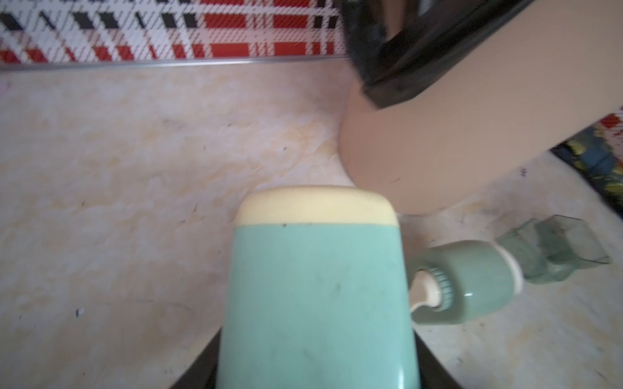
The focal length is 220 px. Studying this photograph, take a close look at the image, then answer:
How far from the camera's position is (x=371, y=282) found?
0.063 metres

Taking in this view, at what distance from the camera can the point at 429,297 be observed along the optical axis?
6.88 inches

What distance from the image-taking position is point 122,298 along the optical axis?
0.194 metres

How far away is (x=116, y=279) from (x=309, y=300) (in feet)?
0.767

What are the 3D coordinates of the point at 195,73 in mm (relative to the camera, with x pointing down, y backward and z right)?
(-175, -345, -189)

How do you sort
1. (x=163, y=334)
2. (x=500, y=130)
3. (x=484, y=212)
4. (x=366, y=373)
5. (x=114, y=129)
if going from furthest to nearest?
(x=484, y=212), (x=114, y=129), (x=163, y=334), (x=500, y=130), (x=366, y=373)

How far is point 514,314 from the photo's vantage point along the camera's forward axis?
0.247 meters

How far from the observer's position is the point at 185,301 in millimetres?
201

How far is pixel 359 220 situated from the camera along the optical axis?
0.227 feet

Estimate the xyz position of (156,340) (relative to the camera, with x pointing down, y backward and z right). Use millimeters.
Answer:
(118, -184, -133)

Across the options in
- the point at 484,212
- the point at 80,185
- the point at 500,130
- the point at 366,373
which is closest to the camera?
the point at 366,373

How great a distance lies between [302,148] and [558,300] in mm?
364

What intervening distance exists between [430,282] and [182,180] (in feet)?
0.895

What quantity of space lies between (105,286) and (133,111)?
0.693ft

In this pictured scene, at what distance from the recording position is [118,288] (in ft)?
0.648

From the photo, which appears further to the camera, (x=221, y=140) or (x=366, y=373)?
(x=221, y=140)

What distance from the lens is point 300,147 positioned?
30.9cm

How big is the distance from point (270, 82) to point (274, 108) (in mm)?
59

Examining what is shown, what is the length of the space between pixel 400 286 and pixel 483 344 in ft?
0.822

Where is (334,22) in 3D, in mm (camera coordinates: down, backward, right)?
(-316, -434, 38)

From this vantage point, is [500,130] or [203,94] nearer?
[500,130]

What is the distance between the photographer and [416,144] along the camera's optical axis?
193mm

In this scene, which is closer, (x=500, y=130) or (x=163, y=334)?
(x=500, y=130)
